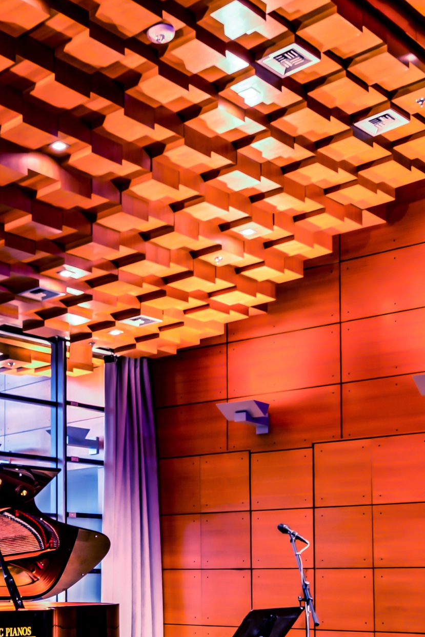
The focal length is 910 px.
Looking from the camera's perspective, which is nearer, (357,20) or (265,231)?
(357,20)

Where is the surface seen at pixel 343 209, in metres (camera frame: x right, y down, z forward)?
(0.97, -0.79, 7.32)

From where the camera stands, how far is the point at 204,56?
505cm

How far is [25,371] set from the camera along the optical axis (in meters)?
8.91

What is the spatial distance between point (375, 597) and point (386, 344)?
2.12 meters

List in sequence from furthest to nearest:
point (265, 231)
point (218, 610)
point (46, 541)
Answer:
point (218, 610), point (265, 231), point (46, 541)

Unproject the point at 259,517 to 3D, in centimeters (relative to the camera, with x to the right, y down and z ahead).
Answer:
(45, 187, 844)

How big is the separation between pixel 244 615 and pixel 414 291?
10.7 ft

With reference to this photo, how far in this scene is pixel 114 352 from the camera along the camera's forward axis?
31.1ft

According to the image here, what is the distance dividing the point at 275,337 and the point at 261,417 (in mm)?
783

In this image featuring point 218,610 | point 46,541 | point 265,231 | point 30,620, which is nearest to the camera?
point 30,620

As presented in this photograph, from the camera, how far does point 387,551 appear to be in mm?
7491

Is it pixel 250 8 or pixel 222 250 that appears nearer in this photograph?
pixel 250 8

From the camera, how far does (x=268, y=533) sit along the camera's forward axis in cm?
833

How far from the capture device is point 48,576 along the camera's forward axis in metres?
5.29

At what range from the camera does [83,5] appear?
470 cm

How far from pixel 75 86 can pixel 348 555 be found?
4592 millimetres

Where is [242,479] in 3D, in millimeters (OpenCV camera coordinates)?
(292, 1550, 8650)

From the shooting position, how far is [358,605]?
756 cm

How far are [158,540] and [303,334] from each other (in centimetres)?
255

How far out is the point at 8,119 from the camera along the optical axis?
526 cm

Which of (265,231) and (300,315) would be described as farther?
(300,315)

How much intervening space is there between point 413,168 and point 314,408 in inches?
90.6
